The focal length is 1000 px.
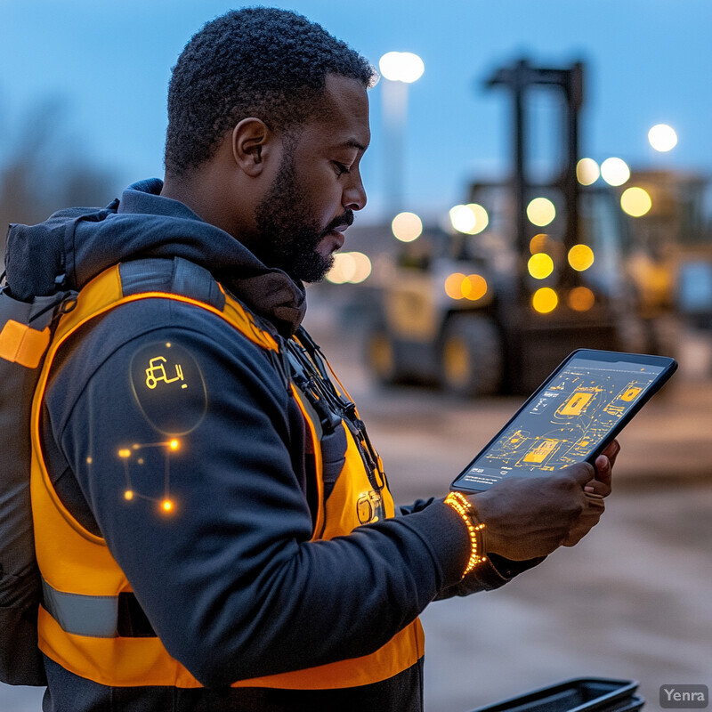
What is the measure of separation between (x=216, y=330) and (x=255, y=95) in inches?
15.6

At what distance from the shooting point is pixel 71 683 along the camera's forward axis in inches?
56.4

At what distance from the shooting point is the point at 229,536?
121 centimetres

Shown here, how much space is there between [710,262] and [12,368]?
17.8 meters

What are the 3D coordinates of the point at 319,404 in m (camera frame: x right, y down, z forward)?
(-0.05, 0.07, 1.46)

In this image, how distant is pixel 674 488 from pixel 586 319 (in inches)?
174

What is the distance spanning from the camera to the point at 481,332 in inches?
467

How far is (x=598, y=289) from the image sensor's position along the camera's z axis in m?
12.1

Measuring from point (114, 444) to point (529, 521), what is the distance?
0.59m

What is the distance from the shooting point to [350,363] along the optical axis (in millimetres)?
18625

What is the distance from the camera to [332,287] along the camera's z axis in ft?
114

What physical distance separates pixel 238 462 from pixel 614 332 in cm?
1102

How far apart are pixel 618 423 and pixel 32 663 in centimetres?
98

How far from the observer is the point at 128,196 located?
1.53 m

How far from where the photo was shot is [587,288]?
39.0ft

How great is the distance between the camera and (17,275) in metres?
1.42

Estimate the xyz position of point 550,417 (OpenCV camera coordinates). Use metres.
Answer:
(0.33, 0.11, 1.73)

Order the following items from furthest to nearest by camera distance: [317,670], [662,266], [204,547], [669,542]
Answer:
[662,266] → [669,542] → [317,670] → [204,547]

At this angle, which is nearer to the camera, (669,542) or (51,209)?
(669,542)

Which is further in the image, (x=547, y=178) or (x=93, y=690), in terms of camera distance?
(x=547, y=178)

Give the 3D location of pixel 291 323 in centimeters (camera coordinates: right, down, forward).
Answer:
(-10, -5, 152)

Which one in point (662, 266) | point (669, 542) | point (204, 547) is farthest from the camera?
point (662, 266)

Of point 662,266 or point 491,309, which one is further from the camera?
point 662,266
